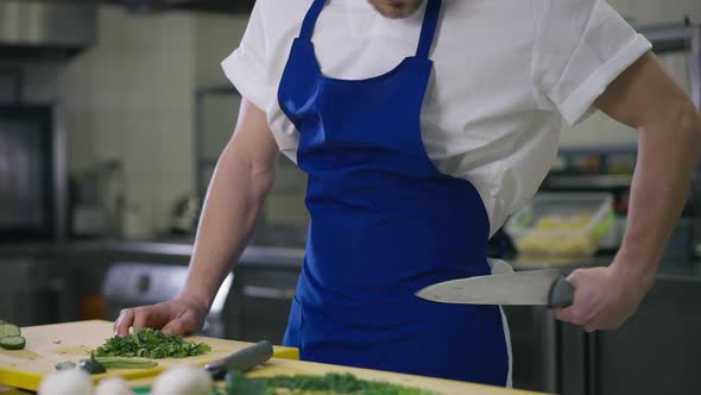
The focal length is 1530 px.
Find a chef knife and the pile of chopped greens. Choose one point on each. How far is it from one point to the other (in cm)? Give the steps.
Chef knife: at (505, 289), depth ≈ 212.2 cm
Pile of chopped greens: at (150, 345), depth ≈ 210.9 cm
Difference across the image ≈ 49.8 cm
Depth difference = 212.2 - 210.9 = 1.3 cm
Total distance = √(difference across the image² + depth difference²) = √(49.8² + 1.3²) = 49.8 cm
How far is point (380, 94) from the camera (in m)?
2.259
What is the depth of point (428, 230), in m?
2.267
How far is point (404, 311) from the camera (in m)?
2.245
